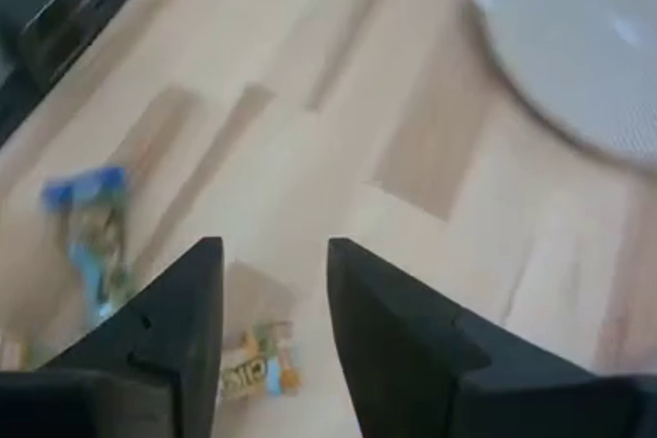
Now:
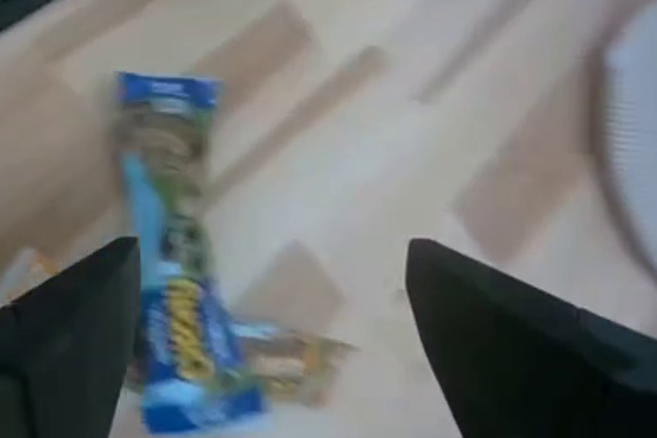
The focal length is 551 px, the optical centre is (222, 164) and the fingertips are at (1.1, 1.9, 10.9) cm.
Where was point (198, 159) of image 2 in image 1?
[116, 224]
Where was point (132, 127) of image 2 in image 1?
[68, 221]
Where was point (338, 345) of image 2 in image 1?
[278, 326]
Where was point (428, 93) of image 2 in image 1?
[316, 99]
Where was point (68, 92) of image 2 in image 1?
[19, 214]
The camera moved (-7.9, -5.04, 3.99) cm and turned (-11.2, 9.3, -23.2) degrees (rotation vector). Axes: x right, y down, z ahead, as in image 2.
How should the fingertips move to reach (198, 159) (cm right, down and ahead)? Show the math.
Same point in image 1: (116, 224)
Lens distortion: small
With the camera's turn undone = (116, 224) rotated by (11.2, -9.3, 23.2) degrees = (27, 51)
Parallax in x = 27 - 198 = -171 px
Pixels from centre = 27 - 222 = -195 px
Depth = (focal length · move right - pixels from centre · move ahead) / parallax = (551 · (-7.9) - (-195) · 3.99) / (-171) = (-4352.9 - (-778.05)) / (-171) = -3574.85 / (-171) = 20.9 cm
Right of the camera = (x - centre x) · depth / focal length = (198 - 222) · 20.9 / 551 = -0.9 cm
Down from the camera = (y - centre y) · depth / focal length = (159 - 164) · 20.9 / 551 = -0.2 cm
From the fingertips = (right, down, depth) - fingertips = (-0.9, -0.2, 20.9) - (1.1, 1.9, 10.9) = (-2.0, -2.1, 10.0) cm
Between the fingers? no
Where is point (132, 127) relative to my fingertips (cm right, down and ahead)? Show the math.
Same point in image 1: (68, 221)
Lens distortion: small
With the camera's turn undone = (68, 221) rotated by (11.2, -9.3, 23.2) degrees = (-23, 27)
Parallax in x = -23 - 132 = -155 px
Pixels from centre = -23 - 222 = -245 px
Depth = (focal length · move right - pixels from centre · move ahead) / parallax = (551 · (-7.9) - (-245) · 3.99) / (-155) = (-4352.9 - (-977.55)) / (-155) = -3375.35 / (-155) = 21.8 cm
Right of the camera = (x - centre x) · depth / focal length = (132 - 222) · 21.8 / 551 = -3.6 cm
Down from the camera = (y - centre y) · depth / focal length = (127 - 164) · 21.8 / 551 = -1.5 cm
From the fingertips = (right, down, depth) - fingertips = (-3.6, -1.5, 21.8) - (1.1, 1.9, 10.9) = (-4.7, -3.4, 10.9) cm
Between the fingers? no
